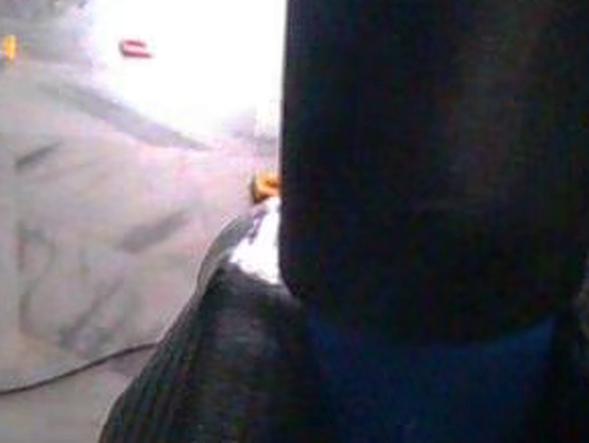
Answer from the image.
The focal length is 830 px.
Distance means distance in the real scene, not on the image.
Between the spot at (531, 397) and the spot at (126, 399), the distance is 33 mm.
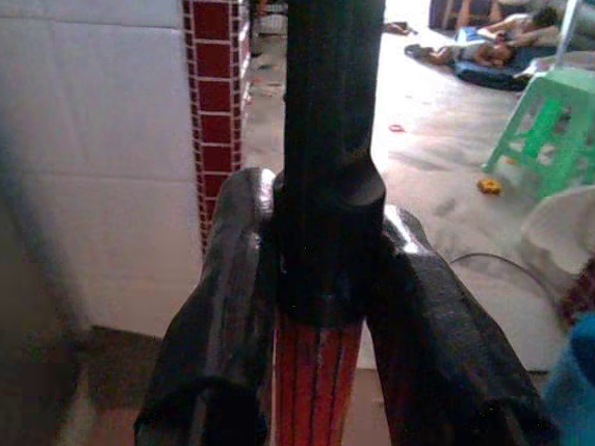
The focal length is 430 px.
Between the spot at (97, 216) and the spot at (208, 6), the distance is 415 mm.
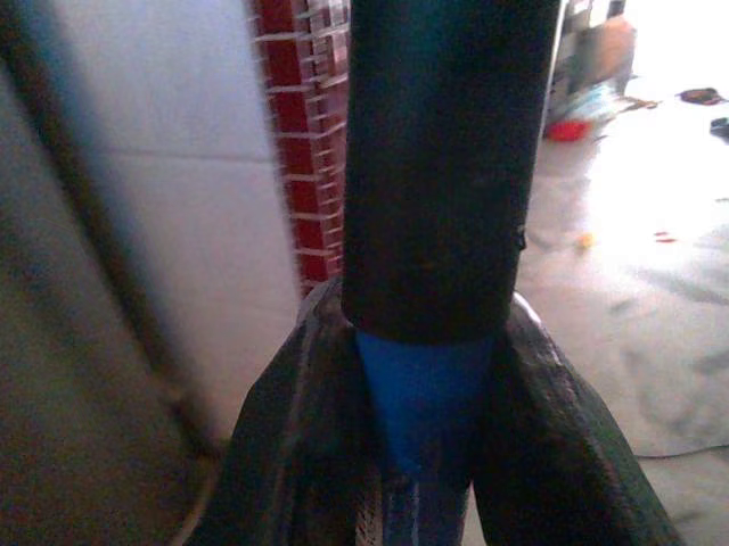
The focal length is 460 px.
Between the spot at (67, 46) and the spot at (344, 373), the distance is 727 mm.
